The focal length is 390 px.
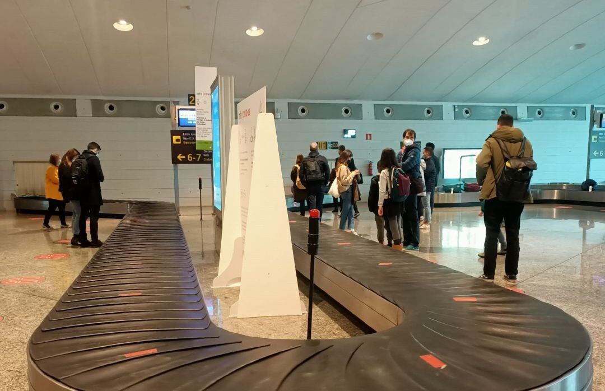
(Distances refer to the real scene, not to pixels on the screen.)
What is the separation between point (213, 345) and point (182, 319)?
42 cm

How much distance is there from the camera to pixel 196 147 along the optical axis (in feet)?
25.5

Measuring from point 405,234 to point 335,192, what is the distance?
4.86 feet

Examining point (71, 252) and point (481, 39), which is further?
point (481, 39)

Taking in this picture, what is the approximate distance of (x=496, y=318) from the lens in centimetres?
225

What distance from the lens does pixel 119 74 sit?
1143cm

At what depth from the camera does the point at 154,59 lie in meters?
10.8

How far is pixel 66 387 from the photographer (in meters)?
1.52

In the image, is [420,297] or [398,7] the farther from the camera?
[398,7]

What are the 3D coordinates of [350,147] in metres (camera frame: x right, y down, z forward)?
(1.83, -1.83, 14.55)

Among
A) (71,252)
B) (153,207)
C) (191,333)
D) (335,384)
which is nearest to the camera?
(335,384)

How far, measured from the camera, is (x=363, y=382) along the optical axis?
1571 millimetres

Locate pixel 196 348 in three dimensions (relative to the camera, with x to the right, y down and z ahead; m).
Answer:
(-0.51, 0.74, 1.87)

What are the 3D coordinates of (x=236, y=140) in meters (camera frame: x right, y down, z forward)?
(-0.70, -0.58, 4.09)

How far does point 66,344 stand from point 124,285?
1.03 m

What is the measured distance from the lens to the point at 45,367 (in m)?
1.66

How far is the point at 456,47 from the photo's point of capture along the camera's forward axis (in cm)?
1110

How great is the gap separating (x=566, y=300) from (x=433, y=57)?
31.8ft

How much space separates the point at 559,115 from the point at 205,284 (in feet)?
57.2

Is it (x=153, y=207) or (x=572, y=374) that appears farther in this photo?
(x=153, y=207)

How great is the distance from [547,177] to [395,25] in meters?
10.8

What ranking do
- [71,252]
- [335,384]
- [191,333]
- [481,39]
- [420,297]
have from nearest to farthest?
1. [335,384]
2. [191,333]
3. [420,297]
4. [71,252]
5. [481,39]

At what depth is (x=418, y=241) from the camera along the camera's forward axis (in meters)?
5.91
